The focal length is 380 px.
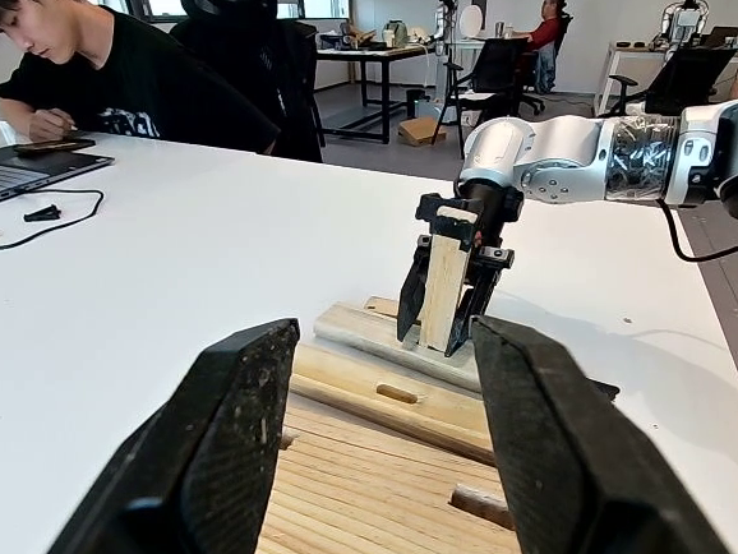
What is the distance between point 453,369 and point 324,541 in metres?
0.146

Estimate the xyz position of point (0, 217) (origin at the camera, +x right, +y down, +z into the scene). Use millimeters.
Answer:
(-525, -84, 559)

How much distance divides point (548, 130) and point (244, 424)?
1.079 ft

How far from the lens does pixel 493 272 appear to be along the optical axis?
0.977 feet

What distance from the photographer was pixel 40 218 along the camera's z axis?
0.551 metres

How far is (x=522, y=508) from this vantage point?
0.213ft

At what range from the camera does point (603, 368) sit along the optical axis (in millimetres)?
320

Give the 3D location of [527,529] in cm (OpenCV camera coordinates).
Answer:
(2.7, 4.3, 6.3)

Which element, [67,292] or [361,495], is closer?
[361,495]

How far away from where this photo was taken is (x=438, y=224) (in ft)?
0.871

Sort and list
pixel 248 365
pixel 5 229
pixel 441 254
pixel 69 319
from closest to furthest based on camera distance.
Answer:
pixel 248 365 → pixel 441 254 → pixel 69 319 → pixel 5 229

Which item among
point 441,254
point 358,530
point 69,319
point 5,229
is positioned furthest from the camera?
point 5,229

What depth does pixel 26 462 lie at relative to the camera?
252mm

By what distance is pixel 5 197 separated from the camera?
61.8 centimetres

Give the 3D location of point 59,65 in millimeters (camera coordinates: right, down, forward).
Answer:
(-674, -458, 872)

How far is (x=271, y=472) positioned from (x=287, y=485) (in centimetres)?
16.2

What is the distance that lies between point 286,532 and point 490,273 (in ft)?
0.718

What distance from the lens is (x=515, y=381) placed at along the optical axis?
0.233ft

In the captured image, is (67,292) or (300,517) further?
(67,292)

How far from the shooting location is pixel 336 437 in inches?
9.53

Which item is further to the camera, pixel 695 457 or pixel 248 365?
pixel 695 457

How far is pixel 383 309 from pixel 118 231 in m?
0.395

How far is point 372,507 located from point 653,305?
0.351 meters
